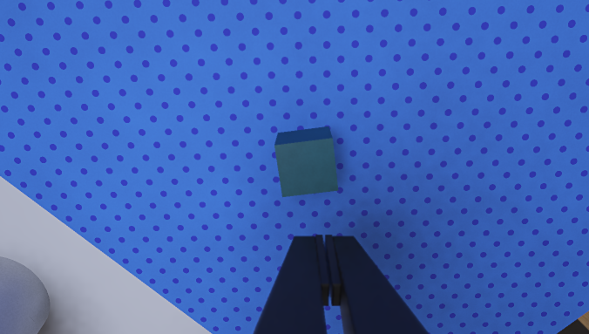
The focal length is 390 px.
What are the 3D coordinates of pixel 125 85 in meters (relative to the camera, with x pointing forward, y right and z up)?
(0.182, -0.079, 0.038)

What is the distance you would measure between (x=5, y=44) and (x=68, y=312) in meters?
0.145

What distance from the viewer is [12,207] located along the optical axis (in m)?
0.203

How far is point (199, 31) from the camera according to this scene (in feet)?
0.573

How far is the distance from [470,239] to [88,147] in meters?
0.201

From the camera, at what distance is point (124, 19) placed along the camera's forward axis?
0.174 m

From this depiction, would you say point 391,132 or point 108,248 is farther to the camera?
point 108,248

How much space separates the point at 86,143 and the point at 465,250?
202 millimetres

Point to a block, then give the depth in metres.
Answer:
[306, 161], 0.166 metres

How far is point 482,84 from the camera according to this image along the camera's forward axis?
0.179 metres

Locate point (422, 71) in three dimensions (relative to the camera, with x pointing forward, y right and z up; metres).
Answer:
(0.178, 0.059, 0.044)

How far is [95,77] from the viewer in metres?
0.182

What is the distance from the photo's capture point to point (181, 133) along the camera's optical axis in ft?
0.620

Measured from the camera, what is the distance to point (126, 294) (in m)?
0.218

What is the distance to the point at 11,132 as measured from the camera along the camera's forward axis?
19.1cm

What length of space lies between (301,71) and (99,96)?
96 millimetres
